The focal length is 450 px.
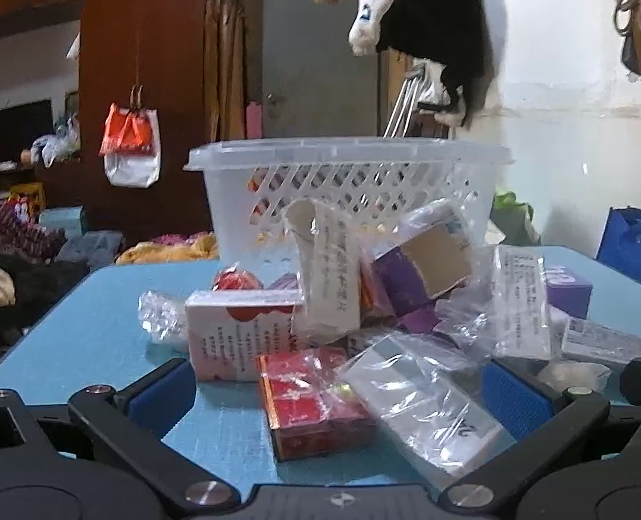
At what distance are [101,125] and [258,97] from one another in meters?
0.985

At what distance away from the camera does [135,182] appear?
2296 mm

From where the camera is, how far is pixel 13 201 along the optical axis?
6.942 ft

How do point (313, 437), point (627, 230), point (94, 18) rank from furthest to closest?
point (94, 18) → point (627, 230) → point (313, 437)

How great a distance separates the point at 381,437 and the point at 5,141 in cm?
320.0

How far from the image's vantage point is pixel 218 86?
251.7 centimetres

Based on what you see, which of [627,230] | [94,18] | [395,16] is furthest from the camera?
[94,18]

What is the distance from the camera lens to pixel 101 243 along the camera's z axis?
4.652 feet

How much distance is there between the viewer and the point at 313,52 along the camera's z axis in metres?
2.575

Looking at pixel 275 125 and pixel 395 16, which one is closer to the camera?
pixel 395 16

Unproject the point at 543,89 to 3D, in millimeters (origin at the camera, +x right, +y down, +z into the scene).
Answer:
(602, -468, 1038)

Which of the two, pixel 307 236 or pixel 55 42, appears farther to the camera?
pixel 55 42

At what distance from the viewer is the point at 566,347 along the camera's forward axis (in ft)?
0.727

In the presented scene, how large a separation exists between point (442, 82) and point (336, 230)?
51.85 inches

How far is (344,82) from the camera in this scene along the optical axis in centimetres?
266.8

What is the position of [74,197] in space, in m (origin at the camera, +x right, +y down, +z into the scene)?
(-1.455, -0.367, 2.316)

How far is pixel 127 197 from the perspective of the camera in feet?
7.752

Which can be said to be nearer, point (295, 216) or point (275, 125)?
point (295, 216)

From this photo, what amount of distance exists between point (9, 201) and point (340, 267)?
8.747 feet

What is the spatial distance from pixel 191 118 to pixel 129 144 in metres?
0.377

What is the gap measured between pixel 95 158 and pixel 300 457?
8.353 feet

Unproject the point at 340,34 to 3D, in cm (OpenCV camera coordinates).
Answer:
(11.4, -143.1, 256.2)

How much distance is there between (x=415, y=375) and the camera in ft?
0.594
